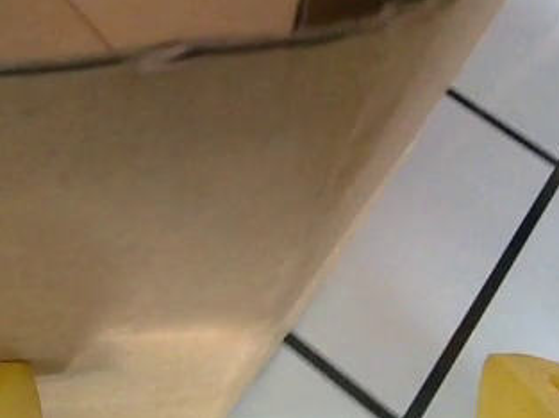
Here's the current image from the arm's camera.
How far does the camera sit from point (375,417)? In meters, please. I'd estimate 0.19 m.
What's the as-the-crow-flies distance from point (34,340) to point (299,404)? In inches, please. Looks like 4 in.
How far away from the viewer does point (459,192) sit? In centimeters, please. Maybe 22 cm.
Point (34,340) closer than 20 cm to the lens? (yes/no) Yes.
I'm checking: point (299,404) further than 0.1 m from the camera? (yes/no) Yes.
